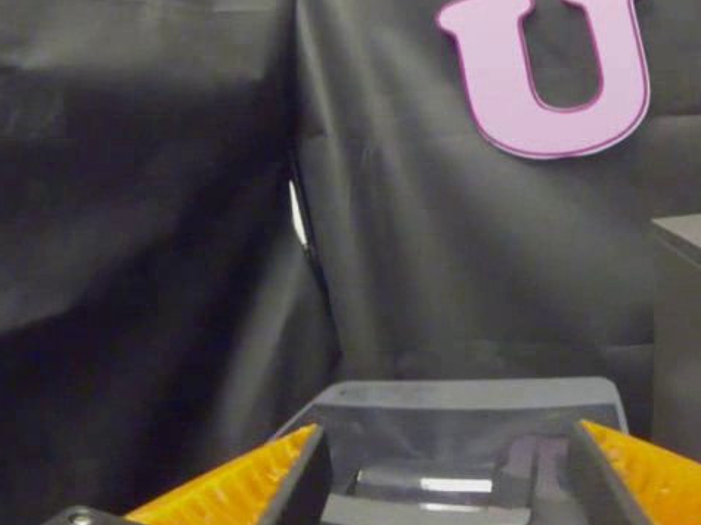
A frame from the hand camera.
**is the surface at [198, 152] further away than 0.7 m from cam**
no

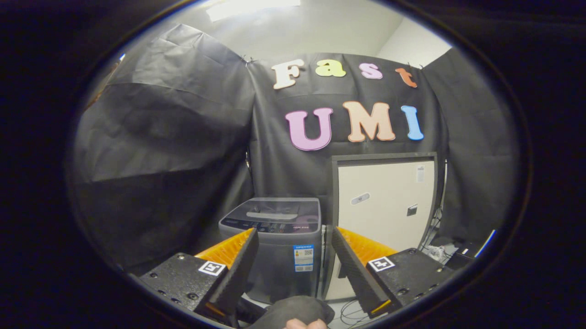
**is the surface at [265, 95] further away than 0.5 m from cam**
yes

